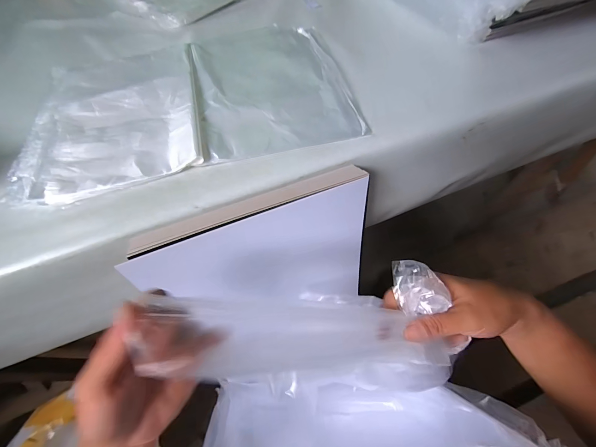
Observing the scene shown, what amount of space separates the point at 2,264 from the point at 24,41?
0.531m

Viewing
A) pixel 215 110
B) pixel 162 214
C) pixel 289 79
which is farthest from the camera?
pixel 289 79

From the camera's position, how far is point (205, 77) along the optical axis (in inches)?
16.58

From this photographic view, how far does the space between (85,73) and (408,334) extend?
1.950ft

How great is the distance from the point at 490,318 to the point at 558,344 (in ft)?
0.246

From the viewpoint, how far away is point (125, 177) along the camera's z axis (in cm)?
31.5

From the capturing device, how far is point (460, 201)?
1311 mm

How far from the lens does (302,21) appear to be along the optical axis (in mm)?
537

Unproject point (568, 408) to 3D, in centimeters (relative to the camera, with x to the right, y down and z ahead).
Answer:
(25.3, 17.3, 26.2)

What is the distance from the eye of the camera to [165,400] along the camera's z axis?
207 millimetres

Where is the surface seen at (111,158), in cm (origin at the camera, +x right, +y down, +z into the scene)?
(-22.4, -7.9, 33.7)

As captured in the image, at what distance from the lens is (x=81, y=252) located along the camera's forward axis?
26.8 cm

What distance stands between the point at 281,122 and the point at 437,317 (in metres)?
0.277

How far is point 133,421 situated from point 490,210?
57.69 inches

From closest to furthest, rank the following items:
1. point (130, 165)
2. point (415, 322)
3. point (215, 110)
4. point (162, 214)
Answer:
point (415, 322), point (162, 214), point (130, 165), point (215, 110)

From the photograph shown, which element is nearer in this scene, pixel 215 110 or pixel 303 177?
pixel 303 177

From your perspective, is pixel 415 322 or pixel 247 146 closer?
pixel 415 322

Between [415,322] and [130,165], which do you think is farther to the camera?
[130,165]

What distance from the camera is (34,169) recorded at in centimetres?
32.1

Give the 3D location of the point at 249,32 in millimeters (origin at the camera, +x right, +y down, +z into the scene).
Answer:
(-90, -359, 527)

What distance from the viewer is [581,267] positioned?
912mm

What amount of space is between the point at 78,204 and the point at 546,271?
3.908 ft

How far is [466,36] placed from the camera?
448mm
